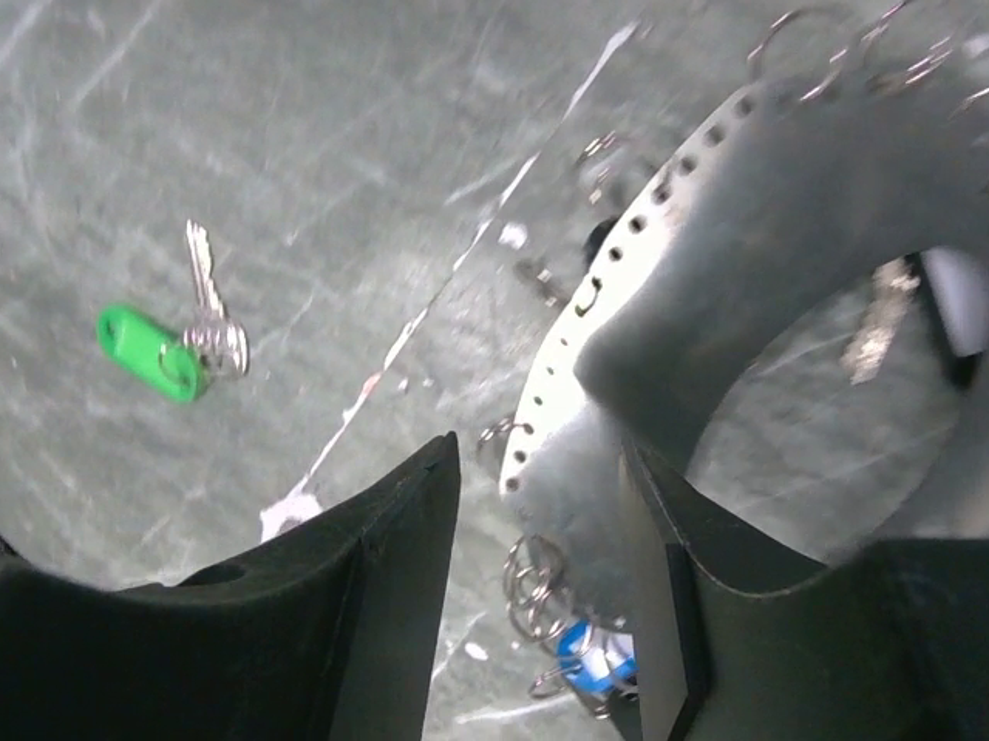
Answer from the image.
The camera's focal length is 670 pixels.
Suppose the silver key at (897, 281) and a cup placed at the exact middle of the image trade positions. Which way does the cup travel, left or right?
Answer: Right
Trimming the picture from its left side, which would disappear sooner: the silver key at (897, 281) or the green tag at (141, 346)?
Answer: The green tag
If I tell the robot to shift its gripper leftward in the camera frame, will that help it reach the green tag at (141, 346)?
Answer: Yes
